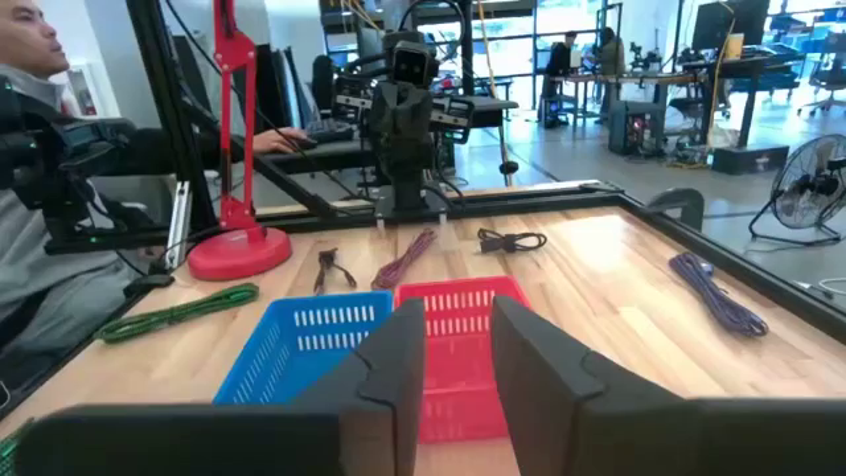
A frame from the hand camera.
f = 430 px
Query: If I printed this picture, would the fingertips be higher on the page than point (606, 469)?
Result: yes
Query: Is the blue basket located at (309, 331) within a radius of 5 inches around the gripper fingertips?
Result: no
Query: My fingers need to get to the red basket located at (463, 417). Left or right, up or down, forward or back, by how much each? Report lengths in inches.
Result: right by 0.8, down by 6.2 and forward by 5.3
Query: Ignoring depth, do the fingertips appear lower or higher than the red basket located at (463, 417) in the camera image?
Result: higher
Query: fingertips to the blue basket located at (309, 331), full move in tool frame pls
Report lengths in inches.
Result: left by 4.4, down by 6.4 and forward by 9.8
